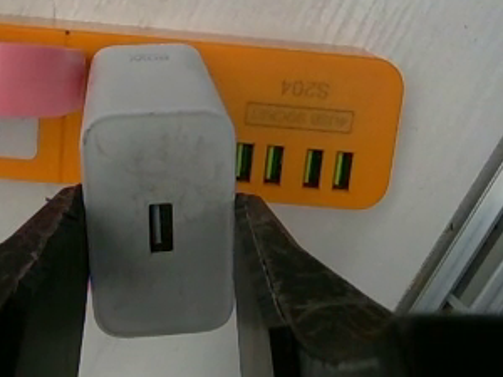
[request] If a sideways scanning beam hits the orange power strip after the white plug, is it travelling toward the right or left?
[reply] right
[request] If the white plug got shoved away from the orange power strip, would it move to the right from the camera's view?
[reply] no
